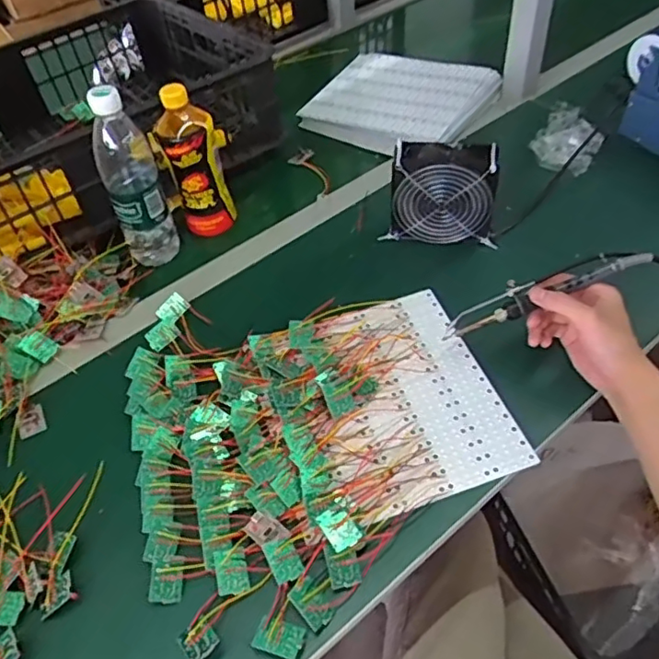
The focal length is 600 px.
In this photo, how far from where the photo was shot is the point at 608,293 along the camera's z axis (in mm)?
603

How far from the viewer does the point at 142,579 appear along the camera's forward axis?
19.85 inches

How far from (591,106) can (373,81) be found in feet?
1.157

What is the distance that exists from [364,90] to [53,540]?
0.816m

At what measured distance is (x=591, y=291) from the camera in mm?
612

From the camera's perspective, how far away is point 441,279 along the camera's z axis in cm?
79.6

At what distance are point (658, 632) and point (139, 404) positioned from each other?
3.648ft

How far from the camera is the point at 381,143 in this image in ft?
2.988

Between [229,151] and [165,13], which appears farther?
[165,13]

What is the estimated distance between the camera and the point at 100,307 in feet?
2.350

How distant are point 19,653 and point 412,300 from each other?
50.4 centimetres

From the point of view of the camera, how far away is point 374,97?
3.230 ft

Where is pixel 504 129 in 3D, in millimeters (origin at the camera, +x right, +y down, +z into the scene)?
(287, -327, 989)

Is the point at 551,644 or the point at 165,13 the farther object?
the point at 165,13

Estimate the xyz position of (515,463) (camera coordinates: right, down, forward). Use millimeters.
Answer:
(177, 127, 574)

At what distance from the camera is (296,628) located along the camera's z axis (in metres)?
0.476

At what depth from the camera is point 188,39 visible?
1001 mm

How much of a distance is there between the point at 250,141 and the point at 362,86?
243mm

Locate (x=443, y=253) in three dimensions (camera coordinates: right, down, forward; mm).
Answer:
(147, -98, 781)

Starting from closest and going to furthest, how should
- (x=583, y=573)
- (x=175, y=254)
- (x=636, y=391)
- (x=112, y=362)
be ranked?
(x=636, y=391) < (x=112, y=362) < (x=175, y=254) < (x=583, y=573)

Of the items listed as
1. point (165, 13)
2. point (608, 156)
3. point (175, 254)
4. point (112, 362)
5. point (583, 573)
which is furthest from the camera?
point (583, 573)

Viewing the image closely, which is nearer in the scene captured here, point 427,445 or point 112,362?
point 427,445

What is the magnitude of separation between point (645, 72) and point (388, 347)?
23.92 inches
